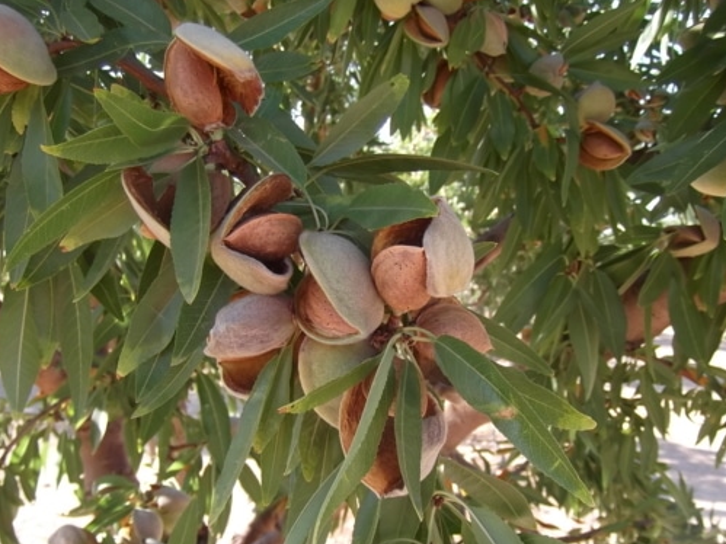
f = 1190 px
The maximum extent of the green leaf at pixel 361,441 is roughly 0.07 metres.
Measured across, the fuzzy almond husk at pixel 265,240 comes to 0.03 metres.
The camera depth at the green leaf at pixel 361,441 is 0.39 metres.
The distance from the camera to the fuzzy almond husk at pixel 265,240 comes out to 0.42 metres.
